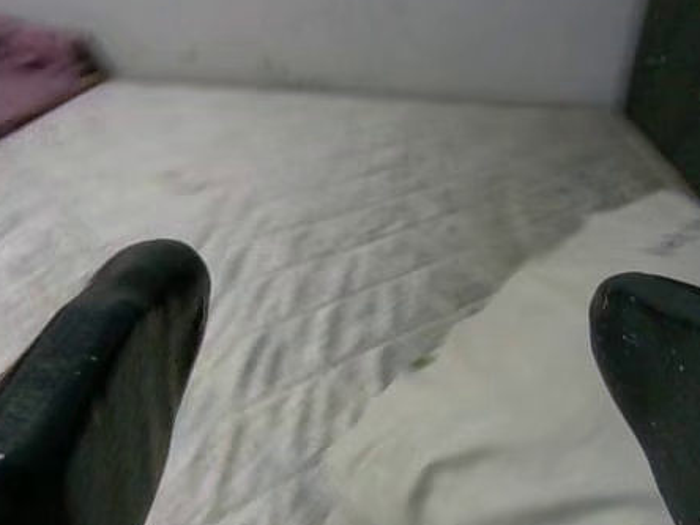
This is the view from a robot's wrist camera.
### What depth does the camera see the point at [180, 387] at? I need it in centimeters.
9.6 cm.

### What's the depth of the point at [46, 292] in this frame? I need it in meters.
0.789 m.

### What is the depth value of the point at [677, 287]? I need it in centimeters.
8.8 cm.

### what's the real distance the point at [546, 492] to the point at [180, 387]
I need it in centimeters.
36.1 cm.

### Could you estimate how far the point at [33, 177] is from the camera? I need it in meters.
1.069 m.

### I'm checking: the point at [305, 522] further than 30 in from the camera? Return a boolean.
False

